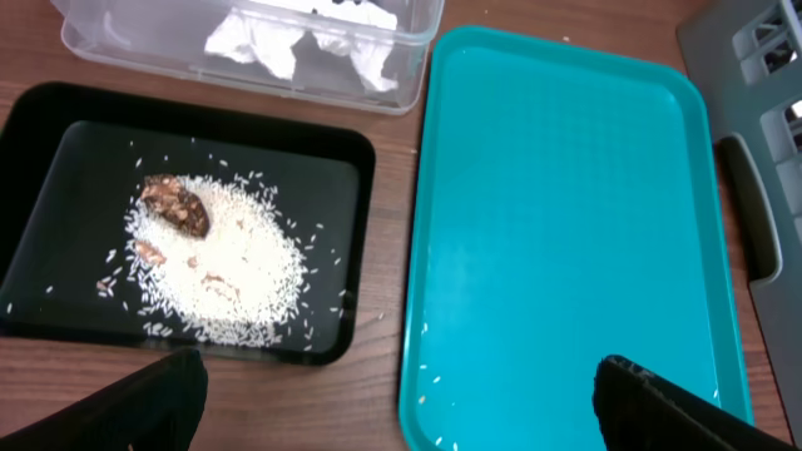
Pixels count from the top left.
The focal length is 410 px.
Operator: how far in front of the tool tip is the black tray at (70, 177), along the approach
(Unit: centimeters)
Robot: I'd say 23.4 cm.
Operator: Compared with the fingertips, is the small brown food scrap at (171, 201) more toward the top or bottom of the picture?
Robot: The small brown food scrap at (171, 201) is closer to the top edge than the fingertips.
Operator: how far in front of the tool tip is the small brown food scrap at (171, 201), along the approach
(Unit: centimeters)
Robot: I'd say 21.2 cm.
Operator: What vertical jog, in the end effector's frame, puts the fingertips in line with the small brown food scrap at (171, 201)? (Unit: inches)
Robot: Go 1.8 in down.
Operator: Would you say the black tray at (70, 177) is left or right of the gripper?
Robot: Left, that's it.
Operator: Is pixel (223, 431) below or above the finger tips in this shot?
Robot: In the shot, pixel (223, 431) is below the finger tips.
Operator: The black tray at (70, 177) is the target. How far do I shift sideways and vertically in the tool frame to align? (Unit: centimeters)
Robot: Go 26.4 cm to the left and 3.4 cm down.
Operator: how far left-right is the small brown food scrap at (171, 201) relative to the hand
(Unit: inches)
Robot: From here, 6.9 in to the left.
